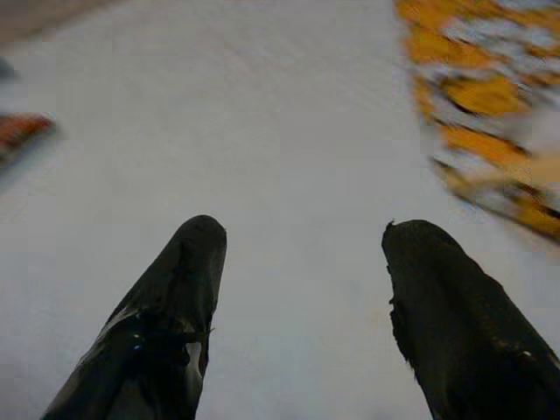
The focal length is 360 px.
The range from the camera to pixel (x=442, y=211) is 0.342 metres.
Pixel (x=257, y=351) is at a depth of 0.258 metres.
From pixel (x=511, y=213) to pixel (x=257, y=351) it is 0.263 metres.
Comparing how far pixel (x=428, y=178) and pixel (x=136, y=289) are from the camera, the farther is pixel (x=428, y=178).
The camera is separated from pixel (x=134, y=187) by 0.382 metres.
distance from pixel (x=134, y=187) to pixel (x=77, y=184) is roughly 0.065 metres
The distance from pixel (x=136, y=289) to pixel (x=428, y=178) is 0.364 metres.
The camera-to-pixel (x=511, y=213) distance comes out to 0.329 metres.
